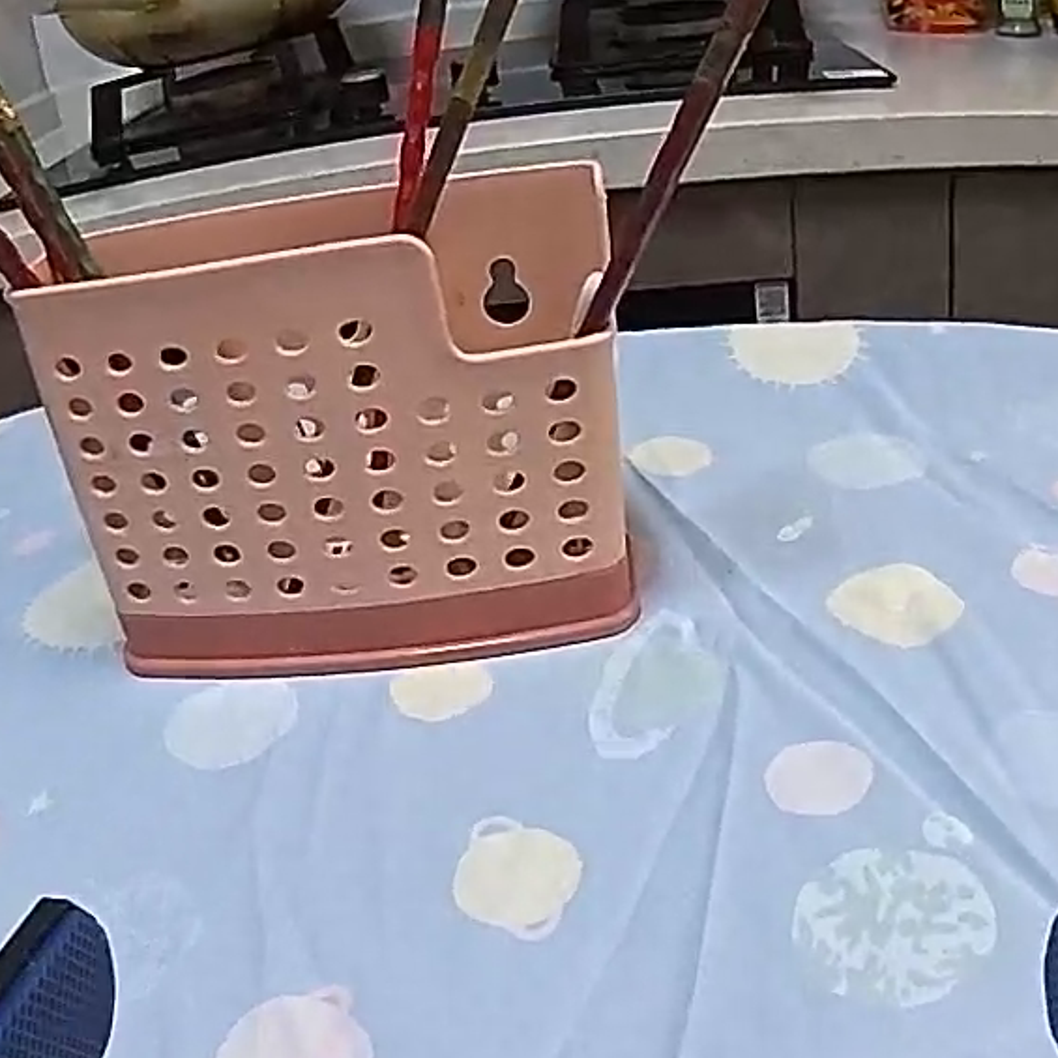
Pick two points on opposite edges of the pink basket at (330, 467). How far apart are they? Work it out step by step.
Real span: about 15.9 cm
Opposite edges: (302, 197), (357, 668)
Apparent span = sqrt((357 - 302)^2 + (668 - 197)^2) = 474 px
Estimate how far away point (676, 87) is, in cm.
84.0
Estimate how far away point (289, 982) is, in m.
0.28
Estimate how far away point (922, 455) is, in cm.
46.7
